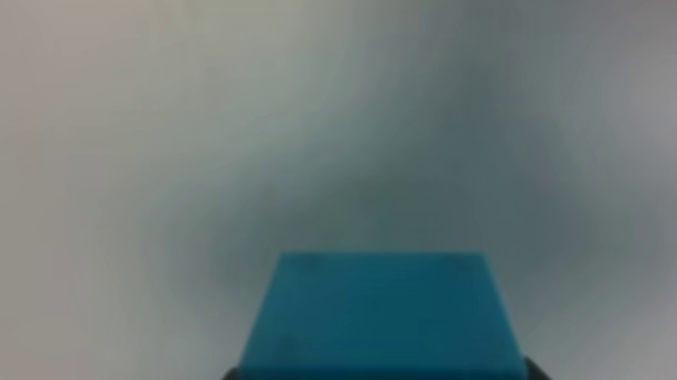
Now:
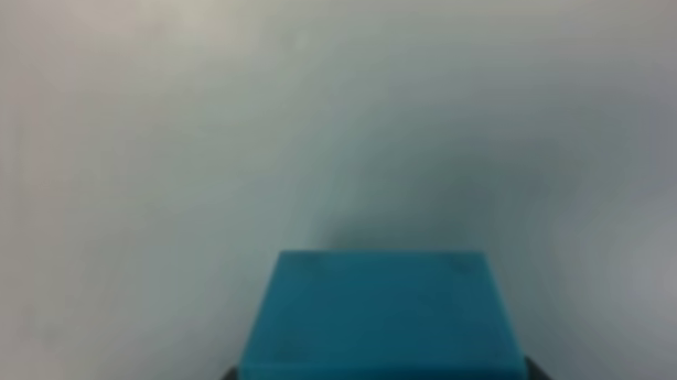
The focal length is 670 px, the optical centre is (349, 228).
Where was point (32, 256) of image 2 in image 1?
[222, 110]
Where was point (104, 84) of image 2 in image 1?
out of view
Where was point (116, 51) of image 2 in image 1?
out of view
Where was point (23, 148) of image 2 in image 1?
[190, 7]
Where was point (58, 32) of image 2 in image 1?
out of view
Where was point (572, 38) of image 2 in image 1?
out of view
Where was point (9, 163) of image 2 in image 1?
[181, 26]
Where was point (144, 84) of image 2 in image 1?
out of view
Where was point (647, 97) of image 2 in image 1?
out of view
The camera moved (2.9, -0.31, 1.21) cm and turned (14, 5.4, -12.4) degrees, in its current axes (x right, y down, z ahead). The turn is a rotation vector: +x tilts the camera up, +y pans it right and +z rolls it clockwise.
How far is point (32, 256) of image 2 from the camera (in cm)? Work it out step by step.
Same point in image 1: (222, 110)
Lens distortion: small
Corrected for the turn = (222, 110) rotated by (-14, -5.4, 12.4) degrees = (169, 242)
Shift in x = 169 - 32 = 137 px
Pixels from centre = 169 - 349 = -180 px
Depth = (focal length * move right - pixels from centre * move ahead) / shift = (670 * 2.9 - (-180) * 1.21) / 137 = (1943 - (-217.8)) / 137 = 2160.8 / 137 = 15.8 cm
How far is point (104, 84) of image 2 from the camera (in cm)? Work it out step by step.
Same point in image 1: out of view, so can't triangulate
Depth ~ 15.5 cm
